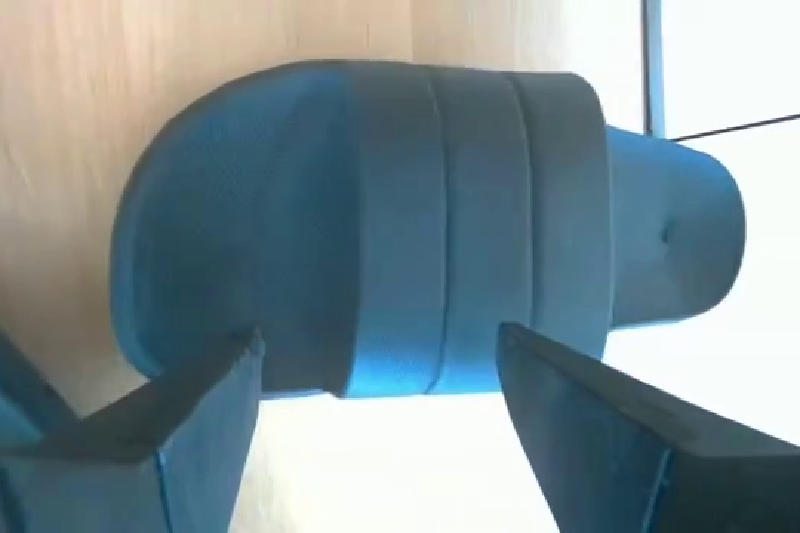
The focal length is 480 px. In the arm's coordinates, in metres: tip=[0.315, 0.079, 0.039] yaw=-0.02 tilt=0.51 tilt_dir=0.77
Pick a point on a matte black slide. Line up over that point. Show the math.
Matte black slide: at (377, 222)
Where the gripper would land: (381, 343)
Gap right in the image ≈ -0.003 m
Gap up in the image ≈ 0.028 m
Image right, in the arm's axes = (cos(yaw), sin(yaw)) = (cos(-0.02), sin(-0.02)) = (1.000, -0.020)
Image up, in the arm's axes = (-sin(yaw), cos(yaw)) = (0.020, 1.000)
Move = gap right · image right + gap up · image up = -0.003 · (1.000, -0.020) + 0.028 · (0.020, 1.000) = (-0.002, 0.028) m
Goal = tip + move = (0.315, 0.079) + (-0.002, 0.028) = (0.313, 0.107) m
Length of the move = √((-0.002)² + 0.028²) = 0.028 m
Already lined up (within 0.02 m)? 0.028 ≥ 0.02, so no
